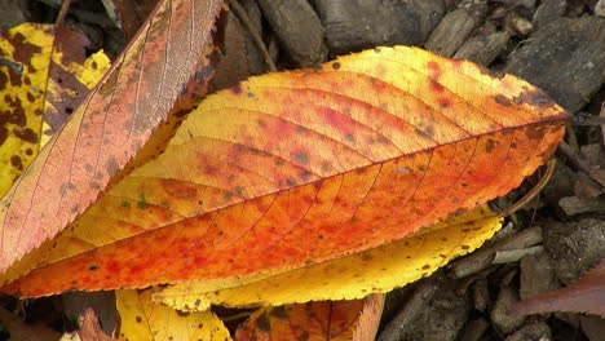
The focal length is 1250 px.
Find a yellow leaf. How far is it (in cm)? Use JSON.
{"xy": [345, 269], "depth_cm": 23.4}
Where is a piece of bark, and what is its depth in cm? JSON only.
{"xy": [490, 251], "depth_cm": 24.7}
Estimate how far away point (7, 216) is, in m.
0.218
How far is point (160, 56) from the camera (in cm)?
22.0
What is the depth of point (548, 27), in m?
0.251
